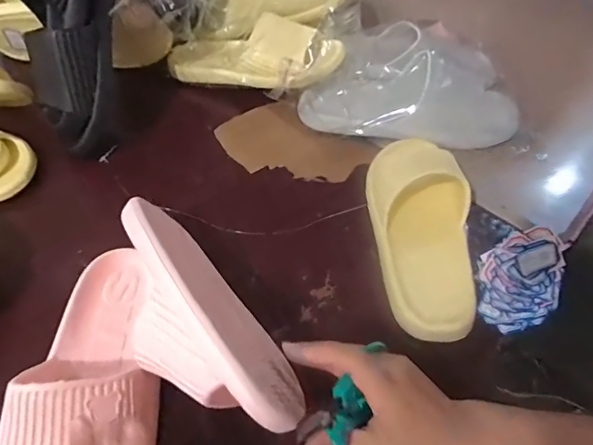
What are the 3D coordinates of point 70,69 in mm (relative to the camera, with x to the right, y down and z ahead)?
(-246, -167, 489)

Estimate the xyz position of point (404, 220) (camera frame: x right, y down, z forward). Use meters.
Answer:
(0.110, -0.002, 0.452)

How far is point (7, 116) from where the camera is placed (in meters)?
0.561

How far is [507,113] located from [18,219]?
60.8 centimetres

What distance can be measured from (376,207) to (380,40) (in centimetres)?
31.3

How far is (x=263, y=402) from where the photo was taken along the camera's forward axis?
0.287 metres

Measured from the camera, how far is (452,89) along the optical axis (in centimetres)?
55.8

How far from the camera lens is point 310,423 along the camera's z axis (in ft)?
0.909

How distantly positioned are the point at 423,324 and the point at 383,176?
6.81 inches

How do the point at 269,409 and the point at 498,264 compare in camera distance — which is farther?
the point at 498,264

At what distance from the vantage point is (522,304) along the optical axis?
38.8 centimetres

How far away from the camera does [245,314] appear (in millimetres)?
401

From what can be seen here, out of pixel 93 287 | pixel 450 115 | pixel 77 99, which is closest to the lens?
pixel 93 287

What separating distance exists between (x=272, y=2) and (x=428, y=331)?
462 millimetres

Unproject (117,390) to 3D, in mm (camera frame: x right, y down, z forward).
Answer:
(-132, 124, 331)

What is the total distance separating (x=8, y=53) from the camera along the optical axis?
0.644m

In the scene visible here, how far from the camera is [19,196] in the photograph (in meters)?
0.514

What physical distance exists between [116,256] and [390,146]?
0.322 metres

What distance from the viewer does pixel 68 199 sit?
20.80 inches

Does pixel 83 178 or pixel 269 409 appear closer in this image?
pixel 269 409

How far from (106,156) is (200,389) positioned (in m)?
0.358

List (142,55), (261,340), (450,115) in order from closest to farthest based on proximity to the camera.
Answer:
(261,340)
(450,115)
(142,55)

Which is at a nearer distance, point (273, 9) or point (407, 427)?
point (407, 427)
